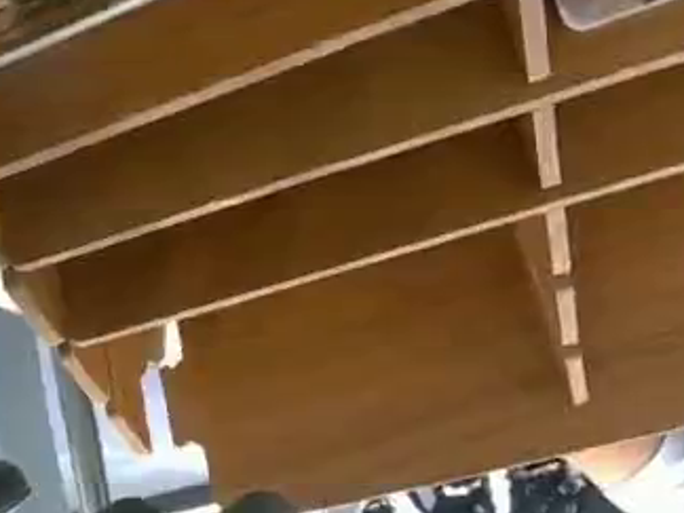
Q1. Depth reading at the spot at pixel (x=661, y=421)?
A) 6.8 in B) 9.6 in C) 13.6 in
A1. B

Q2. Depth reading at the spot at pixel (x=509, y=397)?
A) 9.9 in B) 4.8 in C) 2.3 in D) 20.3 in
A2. A

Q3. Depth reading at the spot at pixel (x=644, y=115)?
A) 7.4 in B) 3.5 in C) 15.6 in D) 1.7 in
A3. A

